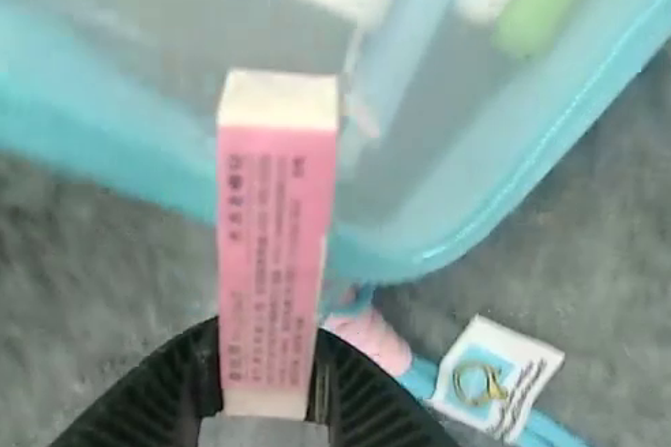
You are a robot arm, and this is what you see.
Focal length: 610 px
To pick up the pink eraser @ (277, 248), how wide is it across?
Close to 1.6 centimetres.
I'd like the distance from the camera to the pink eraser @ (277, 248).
The pink eraser @ (277, 248) sits about 9.2 centimetres away.
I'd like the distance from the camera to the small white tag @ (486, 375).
About 16.7 centimetres.
